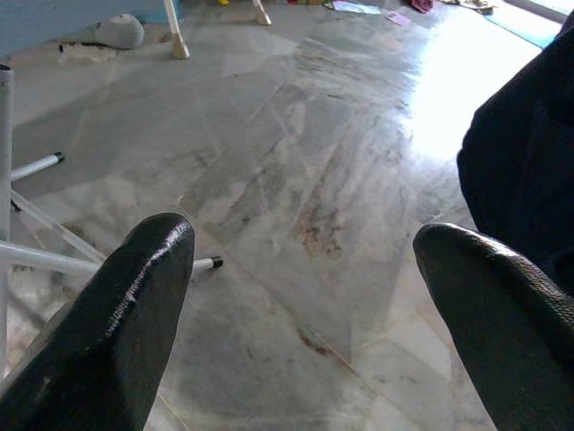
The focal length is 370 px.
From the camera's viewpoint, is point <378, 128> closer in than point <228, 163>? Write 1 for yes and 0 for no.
0
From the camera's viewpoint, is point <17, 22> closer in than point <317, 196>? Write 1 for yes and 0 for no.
1
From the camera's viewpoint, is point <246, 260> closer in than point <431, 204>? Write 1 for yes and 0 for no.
1
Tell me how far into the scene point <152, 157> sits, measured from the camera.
Looks like 1.054 m.
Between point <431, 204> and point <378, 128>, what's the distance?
approx 0.369 m
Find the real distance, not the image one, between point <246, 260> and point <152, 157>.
Estimated: 0.429 m.
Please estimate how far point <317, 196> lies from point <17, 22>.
About 0.932 m apart.
